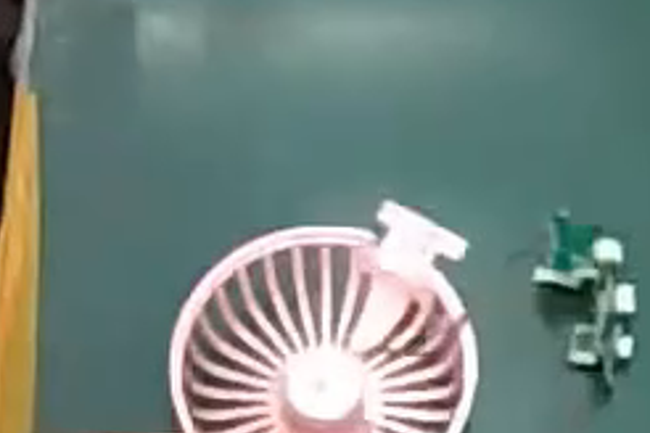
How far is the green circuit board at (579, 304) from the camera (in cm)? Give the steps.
Edges: (555, 216), (609, 391)
True size ≈ 5.8 cm
Size in pixels = √((609 − 555)² + (391 − 216)²) = 183 px
Focal length ≈ 1660 px
Depth = focal length × true size ÷ size in pixels = 1660 × 5.8 ÷ 183 = 52.6 cm
